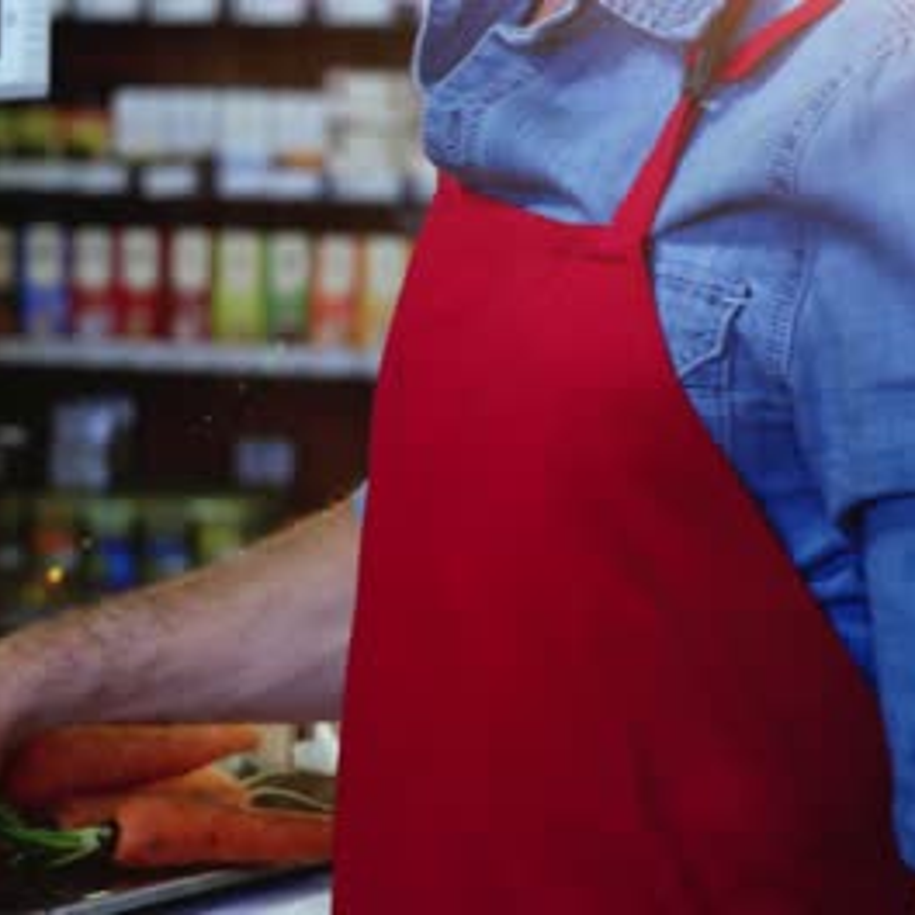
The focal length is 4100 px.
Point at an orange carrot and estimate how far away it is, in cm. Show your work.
Pixel: (116, 757)
Edges: (5, 778), (258, 733)
Size in pixels = sqrt((258 - 5)**2 + (778 - 733)**2) = 257 px
Physical size ~ 14.0 cm
Distance from the camera = focal length * physical size / size in pixels = 4100 * 14.0 / 257 = 223.3 cm
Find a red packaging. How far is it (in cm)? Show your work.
Pixel: (188, 285)
Edges: (188, 341), (192, 227)
Size in pixels = sqrt((192 - 188)**2 + (341 - 227)**2) = 114 px
Physical size ~ 12.4 cm
Distance from the camera = focal length * physical size / size in pixels = 4100 * 12.4 / 114 = 446.0 cm
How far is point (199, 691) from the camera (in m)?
2.24
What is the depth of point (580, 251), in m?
1.93
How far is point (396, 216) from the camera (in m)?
4.46
